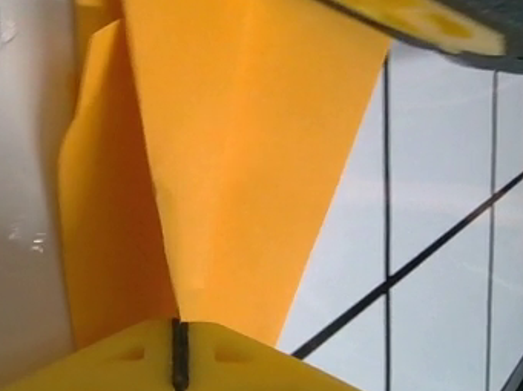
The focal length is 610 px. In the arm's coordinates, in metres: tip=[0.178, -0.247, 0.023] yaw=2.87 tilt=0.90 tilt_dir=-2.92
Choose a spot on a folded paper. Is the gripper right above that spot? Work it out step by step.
Folded paper: pixel (221, 144)
Where the gripper would land: (135, 335)
Offset right in the picture ≈ 0.020 m
Offset up in the picture ≈ 0.030 m
Picture right, in the arm's axes = (cos(yaw), sin(yaw)) = (cos(2.87), sin(2.87)) = (-0.963, 0.268)
Picture up, in the arm's axes = (-sin(yaw), cos(yaw)) = (-0.268, -0.963)
Move = offset right · picture right + offset up · picture up = 0.020 · (-0.963, 0.268) + 0.030 · (-0.268, -0.963) = (-0.027, -0.024) m
Goal = tip + move = (0.178, -0.247) + (-0.027, -0.024) = (0.151, -0.271) m
Distance to move = √((-0.027)² + (-0.024)²) = 0.036 m
Lined up (within 0.02 m)? 0.036 ≥ 0.02, so no
